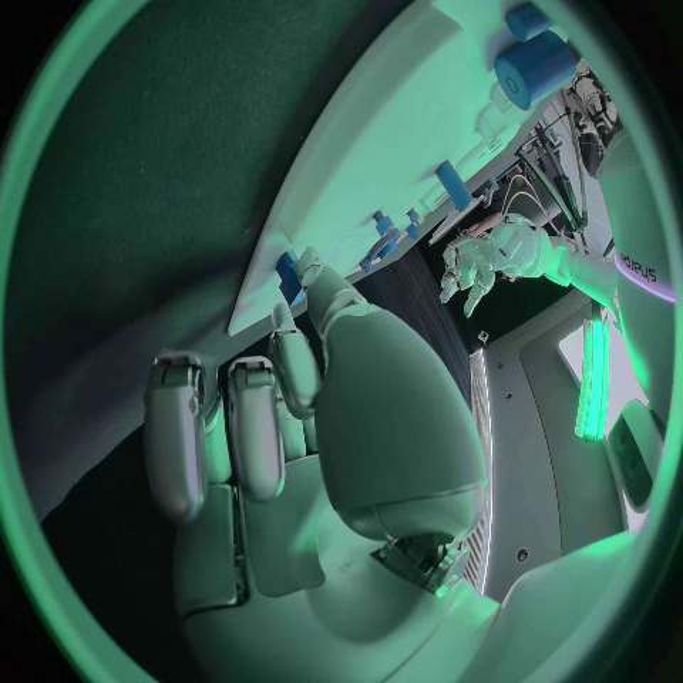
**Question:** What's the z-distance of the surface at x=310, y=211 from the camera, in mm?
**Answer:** 78 millimetres.

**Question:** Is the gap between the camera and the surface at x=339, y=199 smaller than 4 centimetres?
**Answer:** No.

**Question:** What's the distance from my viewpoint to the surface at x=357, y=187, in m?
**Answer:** 0.08 metres.

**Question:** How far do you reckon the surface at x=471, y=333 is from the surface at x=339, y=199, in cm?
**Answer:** 318 centimetres.

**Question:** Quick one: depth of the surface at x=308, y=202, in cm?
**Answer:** 8 centimetres.

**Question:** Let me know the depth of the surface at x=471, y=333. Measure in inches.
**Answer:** 98 inches.

